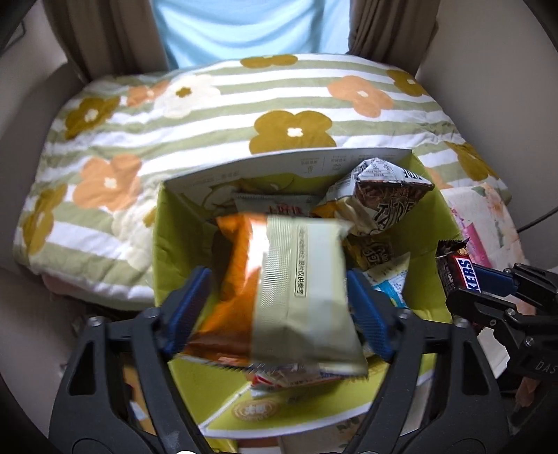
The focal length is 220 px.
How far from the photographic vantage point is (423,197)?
8.88 inches

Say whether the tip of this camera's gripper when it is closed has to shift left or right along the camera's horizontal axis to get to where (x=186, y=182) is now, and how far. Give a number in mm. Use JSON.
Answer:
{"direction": "left", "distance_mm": 99}

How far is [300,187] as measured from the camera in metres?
0.260

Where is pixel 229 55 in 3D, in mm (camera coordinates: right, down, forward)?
(-309, -1002, 1069)

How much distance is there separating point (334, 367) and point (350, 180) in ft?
0.577

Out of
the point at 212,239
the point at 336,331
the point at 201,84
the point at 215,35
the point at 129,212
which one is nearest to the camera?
the point at 336,331

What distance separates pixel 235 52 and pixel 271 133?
2.945ft

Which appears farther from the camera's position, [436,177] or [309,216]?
[436,177]

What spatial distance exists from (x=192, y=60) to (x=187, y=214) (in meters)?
1.339

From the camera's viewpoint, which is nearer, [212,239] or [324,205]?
[324,205]

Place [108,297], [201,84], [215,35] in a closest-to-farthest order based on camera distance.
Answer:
[108,297] < [201,84] < [215,35]

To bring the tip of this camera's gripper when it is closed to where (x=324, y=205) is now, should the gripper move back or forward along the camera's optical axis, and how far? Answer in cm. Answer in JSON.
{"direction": "forward", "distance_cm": 11.7}

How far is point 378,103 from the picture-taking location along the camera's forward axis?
2.467ft

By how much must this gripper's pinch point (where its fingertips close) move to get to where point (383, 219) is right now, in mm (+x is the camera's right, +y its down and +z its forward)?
(114, -28, 84)

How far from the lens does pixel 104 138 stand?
59.9cm

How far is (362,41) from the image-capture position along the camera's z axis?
0.906 metres

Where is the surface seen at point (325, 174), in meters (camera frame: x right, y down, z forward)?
(0.056, -0.047, 0.248)

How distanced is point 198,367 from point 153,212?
1.586ft

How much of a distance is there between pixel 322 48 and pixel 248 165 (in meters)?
1.422

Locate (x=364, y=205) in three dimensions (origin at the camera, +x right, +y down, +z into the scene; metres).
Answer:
(0.086, -0.008, 0.204)

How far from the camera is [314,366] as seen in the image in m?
0.071

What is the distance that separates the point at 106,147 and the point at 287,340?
2.881 feet

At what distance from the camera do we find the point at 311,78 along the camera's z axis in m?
0.794

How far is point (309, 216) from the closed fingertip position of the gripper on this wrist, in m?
0.133

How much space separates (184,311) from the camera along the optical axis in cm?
7.1

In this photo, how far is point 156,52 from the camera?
842mm

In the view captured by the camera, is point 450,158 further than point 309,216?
Yes
